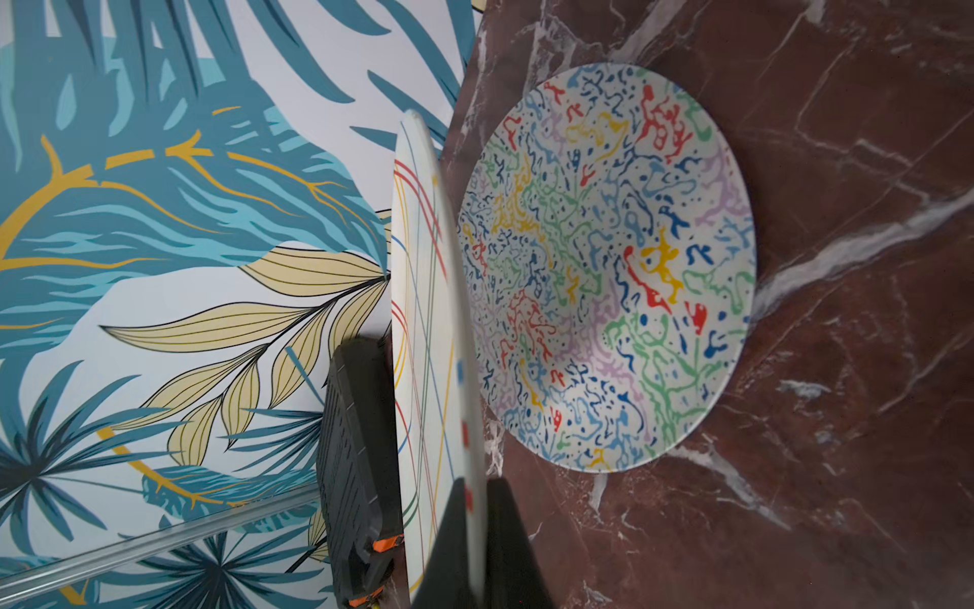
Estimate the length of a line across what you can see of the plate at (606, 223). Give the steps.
True span ≈ 20.8 cm
Edges: (583, 66), (639, 464)
Span in the image = √((639 - 583)² + (464 - 66)²) = 402 px
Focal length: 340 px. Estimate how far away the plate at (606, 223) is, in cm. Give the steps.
Depth = focal length · true span / span in the image = 340 · 20.8 / 402 = 17.6 cm
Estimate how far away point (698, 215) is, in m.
0.153
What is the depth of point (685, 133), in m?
0.157
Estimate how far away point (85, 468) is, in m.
0.491
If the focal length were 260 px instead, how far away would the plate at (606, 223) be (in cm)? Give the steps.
Depth = focal length · true span / span in the image = 260 · 20.8 / 402 = 13.5 cm
